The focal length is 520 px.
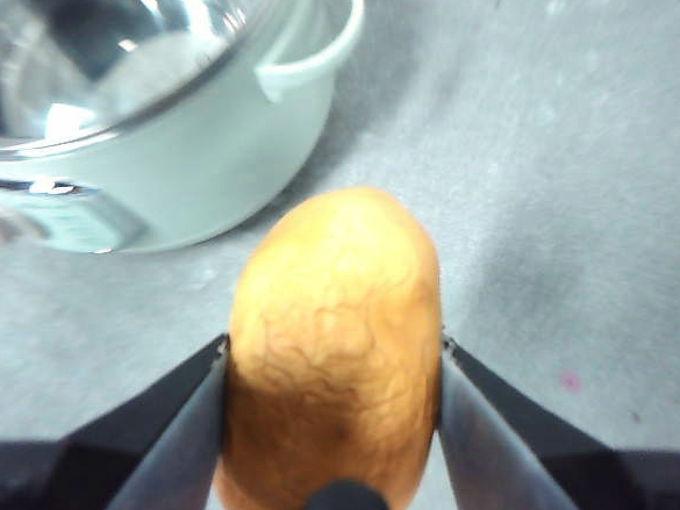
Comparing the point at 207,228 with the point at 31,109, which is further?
the point at 31,109

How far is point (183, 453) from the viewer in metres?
0.09

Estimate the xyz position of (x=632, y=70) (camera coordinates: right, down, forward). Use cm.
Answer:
(19.9, -12.6, 35.7)

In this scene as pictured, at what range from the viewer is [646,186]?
12.93 inches

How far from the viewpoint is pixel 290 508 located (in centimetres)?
10.1

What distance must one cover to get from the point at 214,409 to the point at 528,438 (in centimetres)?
6.1

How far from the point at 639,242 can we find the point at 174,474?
0.31 meters

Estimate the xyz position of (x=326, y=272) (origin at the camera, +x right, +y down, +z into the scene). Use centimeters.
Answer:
(-0.3, 0.3, 10.2)

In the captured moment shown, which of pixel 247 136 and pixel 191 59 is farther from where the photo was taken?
pixel 191 59

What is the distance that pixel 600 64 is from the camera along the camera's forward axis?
361 millimetres

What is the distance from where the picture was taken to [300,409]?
9.9 cm

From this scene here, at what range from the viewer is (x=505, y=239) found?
328 millimetres

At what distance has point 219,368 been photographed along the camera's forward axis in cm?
11.0

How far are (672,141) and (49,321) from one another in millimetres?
420

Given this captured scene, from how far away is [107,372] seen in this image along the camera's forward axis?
33.1 centimetres

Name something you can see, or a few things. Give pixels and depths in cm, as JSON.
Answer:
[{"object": "pale green pot", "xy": [180, 179], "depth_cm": 26.7}, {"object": "lid", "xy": [86, 37], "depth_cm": 37.0}]

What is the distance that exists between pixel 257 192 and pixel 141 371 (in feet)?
0.44

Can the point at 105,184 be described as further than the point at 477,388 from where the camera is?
Yes
